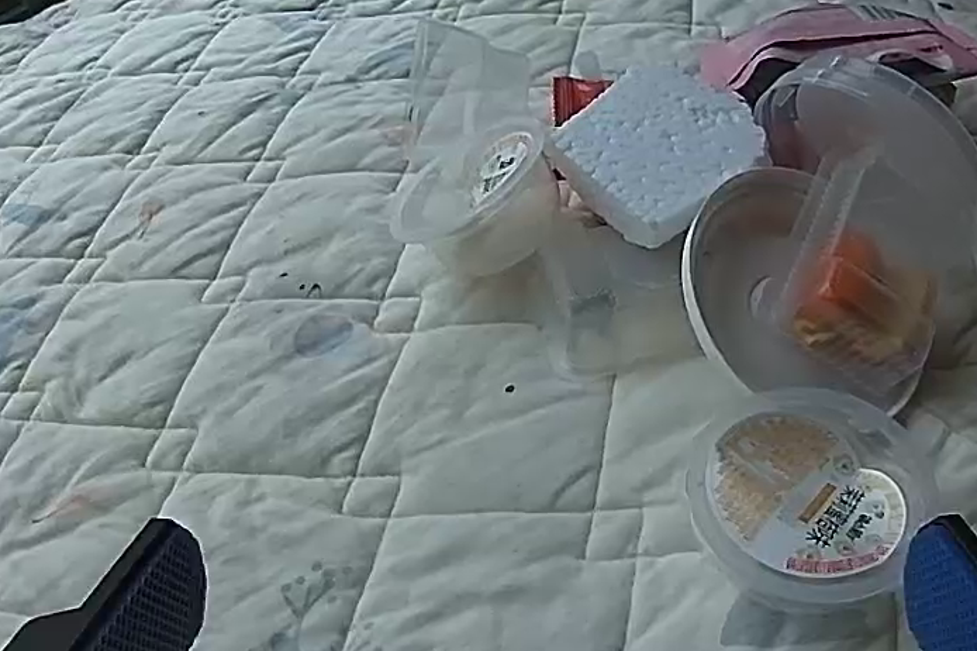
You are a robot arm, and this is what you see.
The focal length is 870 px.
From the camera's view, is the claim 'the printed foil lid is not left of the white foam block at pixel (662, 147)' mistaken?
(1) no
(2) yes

1

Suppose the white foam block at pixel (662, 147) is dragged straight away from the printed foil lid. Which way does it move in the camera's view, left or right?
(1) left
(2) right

1

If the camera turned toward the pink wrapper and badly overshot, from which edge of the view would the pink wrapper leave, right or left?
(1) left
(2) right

1

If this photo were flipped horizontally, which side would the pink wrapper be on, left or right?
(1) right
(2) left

2

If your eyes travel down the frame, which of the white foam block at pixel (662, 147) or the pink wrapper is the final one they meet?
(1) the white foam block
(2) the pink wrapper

1

